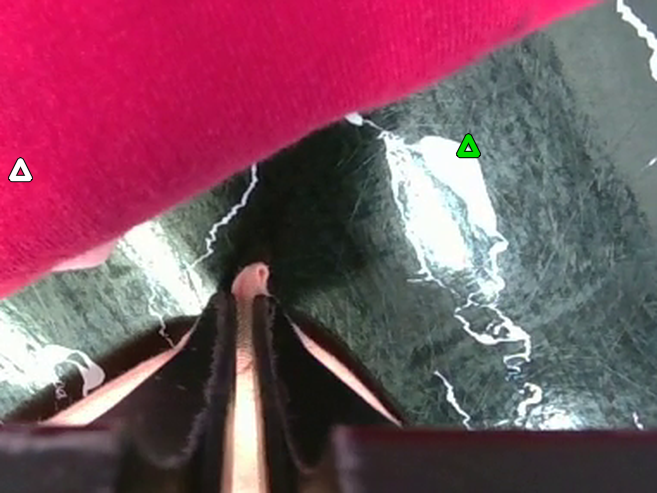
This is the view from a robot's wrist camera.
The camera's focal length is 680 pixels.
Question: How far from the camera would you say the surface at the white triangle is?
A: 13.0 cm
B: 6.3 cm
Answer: B

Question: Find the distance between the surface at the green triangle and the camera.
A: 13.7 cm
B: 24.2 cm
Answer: A

